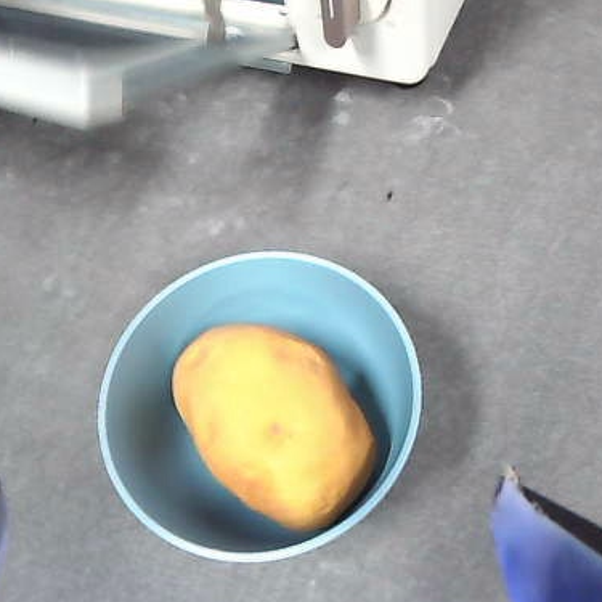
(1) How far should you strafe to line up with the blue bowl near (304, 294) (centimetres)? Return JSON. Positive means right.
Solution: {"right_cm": 2.3}
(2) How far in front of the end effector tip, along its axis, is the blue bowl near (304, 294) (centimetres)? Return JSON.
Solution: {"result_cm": 17.8}
